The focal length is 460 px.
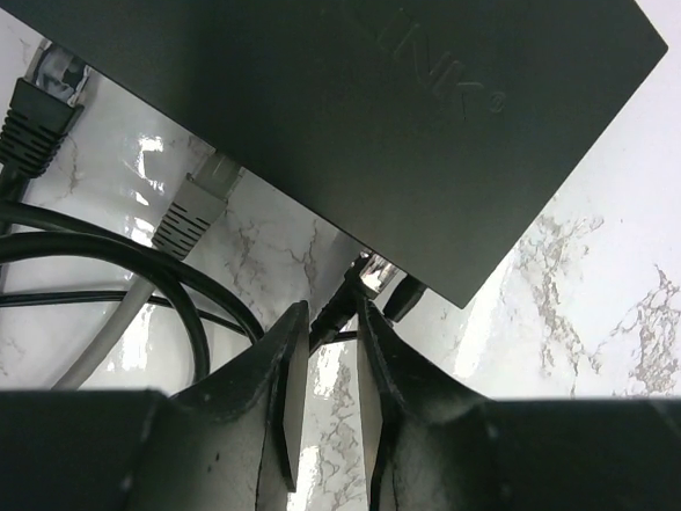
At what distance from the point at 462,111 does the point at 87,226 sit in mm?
106

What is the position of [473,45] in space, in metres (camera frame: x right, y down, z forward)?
(0.034, -0.055, 0.118)

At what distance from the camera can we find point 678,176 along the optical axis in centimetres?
18.4

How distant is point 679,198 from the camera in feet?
0.619

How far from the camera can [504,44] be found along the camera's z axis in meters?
0.120

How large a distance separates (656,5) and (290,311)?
161mm

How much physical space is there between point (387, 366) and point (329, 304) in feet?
0.210

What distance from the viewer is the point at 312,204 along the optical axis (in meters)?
0.122

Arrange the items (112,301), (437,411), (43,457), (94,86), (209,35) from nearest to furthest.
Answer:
1. (43,457)
2. (437,411)
3. (209,35)
4. (94,86)
5. (112,301)

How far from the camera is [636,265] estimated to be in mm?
196

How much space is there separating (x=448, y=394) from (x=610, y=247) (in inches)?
5.85

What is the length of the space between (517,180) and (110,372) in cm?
14.4

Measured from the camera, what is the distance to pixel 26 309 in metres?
0.137

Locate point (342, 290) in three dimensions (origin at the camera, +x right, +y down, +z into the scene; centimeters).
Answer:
(0.1, 1.1, 15.1)

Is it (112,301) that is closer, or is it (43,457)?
(43,457)

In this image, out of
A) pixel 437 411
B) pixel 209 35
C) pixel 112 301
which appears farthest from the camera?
pixel 112 301

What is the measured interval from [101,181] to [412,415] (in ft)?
0.370

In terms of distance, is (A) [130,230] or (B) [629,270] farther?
(B) [629,270]

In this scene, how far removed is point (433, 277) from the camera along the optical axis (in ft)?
0.459

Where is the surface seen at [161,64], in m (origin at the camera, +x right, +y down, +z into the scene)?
(-0.040, -0.043, 0.100)

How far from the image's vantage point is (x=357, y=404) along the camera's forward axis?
18.3 centimetres

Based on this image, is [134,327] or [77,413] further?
[134,327]

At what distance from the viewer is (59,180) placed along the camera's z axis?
4.98 inches
